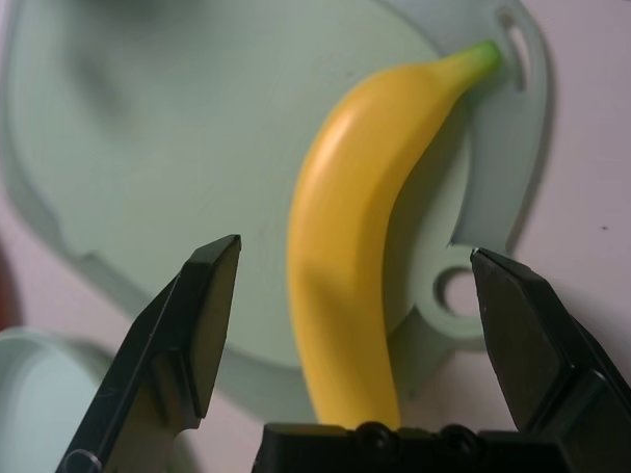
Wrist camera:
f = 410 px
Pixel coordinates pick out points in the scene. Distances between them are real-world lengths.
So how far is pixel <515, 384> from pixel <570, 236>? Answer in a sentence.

The distance of pixel <515, 384> from pixel <570, 236> is about 2.7 inches.

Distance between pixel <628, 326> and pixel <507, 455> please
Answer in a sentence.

A string stretched from pixel <628, 326> to pixel <507, 455> would measure 4.2 inches.

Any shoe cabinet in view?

no

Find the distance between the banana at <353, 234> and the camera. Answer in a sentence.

The z-distance from the camera to the banana at <353, 234> is 5.7 inches.

